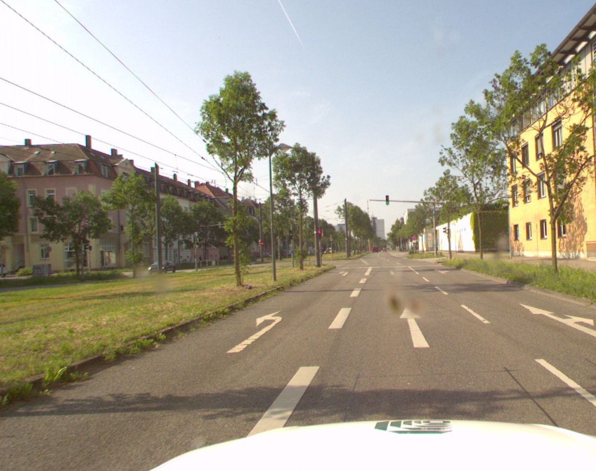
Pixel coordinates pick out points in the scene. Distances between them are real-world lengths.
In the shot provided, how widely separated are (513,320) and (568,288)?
192 inches

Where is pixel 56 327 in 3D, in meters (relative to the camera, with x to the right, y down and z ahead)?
(-4.29, 1.69, 9.89)

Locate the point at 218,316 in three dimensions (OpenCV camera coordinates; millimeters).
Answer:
(-1666, 1839, 11267)

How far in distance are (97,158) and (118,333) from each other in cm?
7020

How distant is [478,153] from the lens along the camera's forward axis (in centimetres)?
1866

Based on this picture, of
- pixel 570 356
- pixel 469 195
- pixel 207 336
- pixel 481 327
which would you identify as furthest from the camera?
pixel 469 195

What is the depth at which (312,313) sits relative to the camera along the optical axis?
10930 millimetres

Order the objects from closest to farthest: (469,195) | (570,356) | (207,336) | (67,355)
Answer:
(570,356) → (67,355) → (207,336) → (469,195)

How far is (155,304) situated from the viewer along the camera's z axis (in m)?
13.1

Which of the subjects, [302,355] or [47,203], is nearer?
[302,355]

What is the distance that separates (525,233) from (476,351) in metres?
36.8

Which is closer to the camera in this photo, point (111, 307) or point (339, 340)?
point (339, 340)

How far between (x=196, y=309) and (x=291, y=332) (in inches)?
139

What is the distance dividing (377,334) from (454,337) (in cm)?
132

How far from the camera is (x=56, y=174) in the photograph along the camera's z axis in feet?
223

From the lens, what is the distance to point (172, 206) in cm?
6481

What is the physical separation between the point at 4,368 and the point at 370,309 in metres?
6.87

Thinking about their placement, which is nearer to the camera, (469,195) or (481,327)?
(481,327)

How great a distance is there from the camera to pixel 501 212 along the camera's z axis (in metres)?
59.9

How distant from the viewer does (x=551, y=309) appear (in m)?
9.22

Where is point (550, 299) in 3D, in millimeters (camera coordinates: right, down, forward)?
(6733, 1688, 11158)

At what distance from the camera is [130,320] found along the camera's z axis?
33.4 feet

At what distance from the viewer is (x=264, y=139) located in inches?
694
